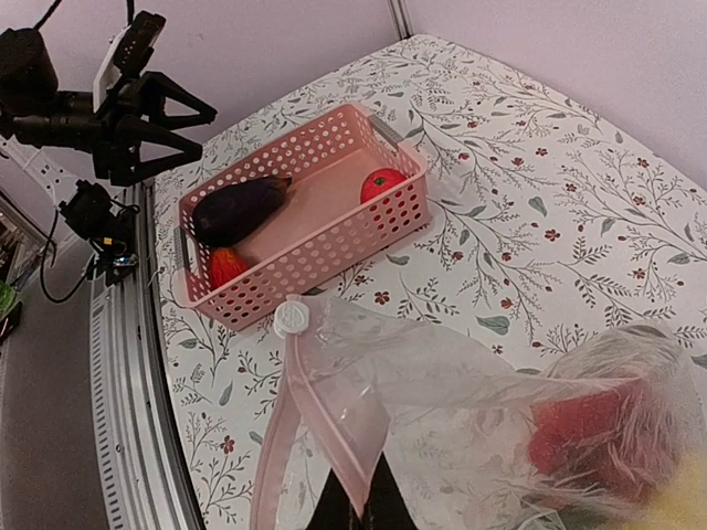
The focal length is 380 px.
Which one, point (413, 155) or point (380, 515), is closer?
point (380, 515)

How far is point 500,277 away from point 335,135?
30.9 cm

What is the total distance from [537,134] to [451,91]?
0.19 meters

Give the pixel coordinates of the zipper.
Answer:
(320, 442)

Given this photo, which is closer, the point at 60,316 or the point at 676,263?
the point at 676,263

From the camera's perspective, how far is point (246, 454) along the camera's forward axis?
1.097ft

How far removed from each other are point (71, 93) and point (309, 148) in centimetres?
33.1

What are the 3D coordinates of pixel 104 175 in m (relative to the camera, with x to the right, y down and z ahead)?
(-0.228, -0.080, 0.284)

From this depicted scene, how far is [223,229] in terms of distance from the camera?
46.9cm

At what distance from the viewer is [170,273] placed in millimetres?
527

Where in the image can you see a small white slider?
(293,320)

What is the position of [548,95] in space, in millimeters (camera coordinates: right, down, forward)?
(311, -269, 510)

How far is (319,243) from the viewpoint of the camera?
37.7 cm

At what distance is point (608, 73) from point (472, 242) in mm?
338

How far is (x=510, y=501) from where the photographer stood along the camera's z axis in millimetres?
239

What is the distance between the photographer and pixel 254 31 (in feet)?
2.22

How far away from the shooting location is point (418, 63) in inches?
26.59

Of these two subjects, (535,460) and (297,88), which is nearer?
(535,460)

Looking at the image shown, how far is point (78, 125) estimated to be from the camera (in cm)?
25.8
